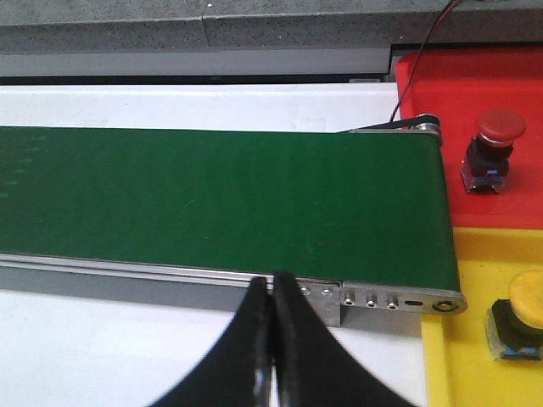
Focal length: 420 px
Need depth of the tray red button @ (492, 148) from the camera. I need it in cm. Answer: 36.1 centimetres
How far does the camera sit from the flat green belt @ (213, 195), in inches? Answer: 13.7 inches
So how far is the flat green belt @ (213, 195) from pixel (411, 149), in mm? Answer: 172 millimetres
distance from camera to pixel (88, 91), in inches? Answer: 23.4 inches
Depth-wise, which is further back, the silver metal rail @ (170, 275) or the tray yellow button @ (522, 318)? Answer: the silver metal rail
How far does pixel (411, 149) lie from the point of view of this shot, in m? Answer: 0.355 metres
